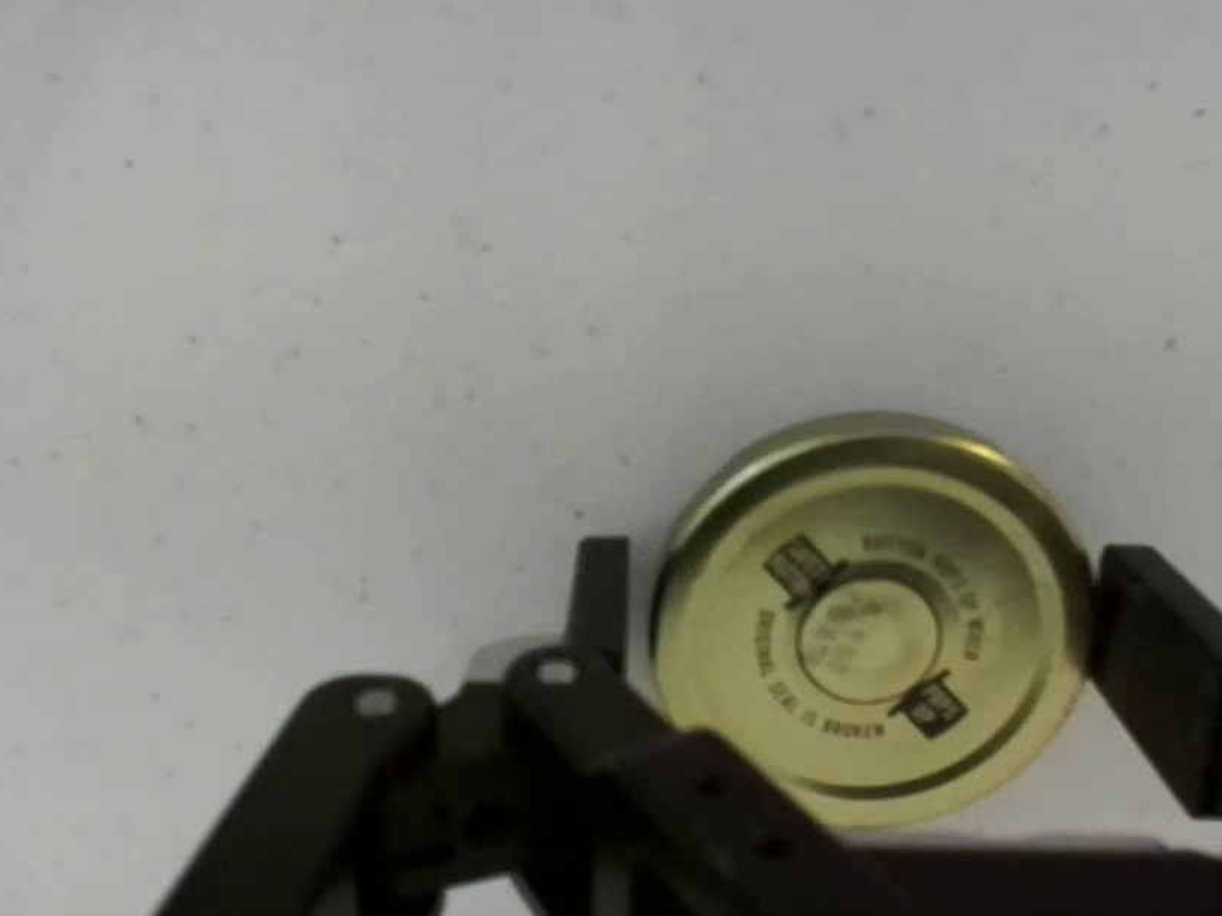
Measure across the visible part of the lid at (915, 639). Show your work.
Actual size ≈ 6.6 cm
Opposite edges: (698, 494), (1057, 734)
Apparent size = sqrt((1057 - 698)^2 + (734 - 494)^2) = 432 px
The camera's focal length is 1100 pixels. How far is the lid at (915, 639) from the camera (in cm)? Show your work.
Distance = focal length * actual size / apparent size = 1100 * 6.6 / 432 = 16.8 cm
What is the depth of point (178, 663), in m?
0.169
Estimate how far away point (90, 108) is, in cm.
15.1
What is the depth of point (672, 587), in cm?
16.2
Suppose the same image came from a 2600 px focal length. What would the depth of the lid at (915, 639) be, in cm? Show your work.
Distance = focal length * actual size / apparent size = 2600 * 6.6 / 432 = 39.7 cm
